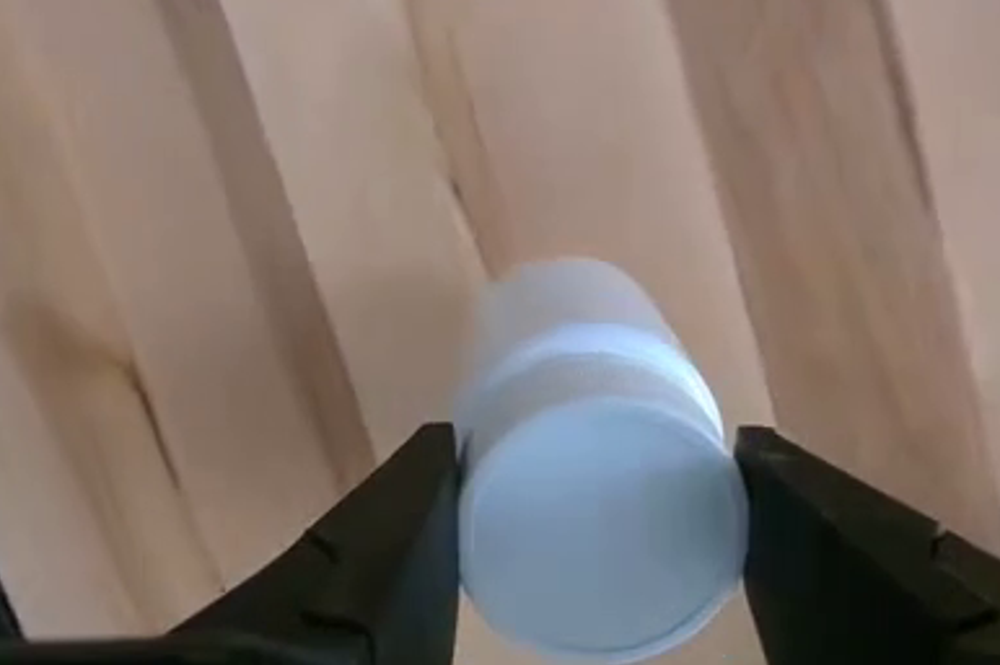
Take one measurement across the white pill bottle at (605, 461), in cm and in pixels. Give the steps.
Physical span: about 3.0 cm
Endpoints: (464, 468), (730, 456)
Span in the image = sqrt((730 - 464)^2 + (468 - 456)^2) = 266 px
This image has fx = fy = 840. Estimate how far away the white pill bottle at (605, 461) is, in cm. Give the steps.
Depth = focal length * physical span / span in the image = 840 * 3.0 / 266 = 9.5 cm
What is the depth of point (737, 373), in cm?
19.0
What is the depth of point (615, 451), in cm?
9.4
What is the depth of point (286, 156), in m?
0.18
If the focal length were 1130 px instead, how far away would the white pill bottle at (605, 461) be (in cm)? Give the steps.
Depth = focal length * physical span / span in the image = 1130 * 3.0 / 266 = 12.7 cm
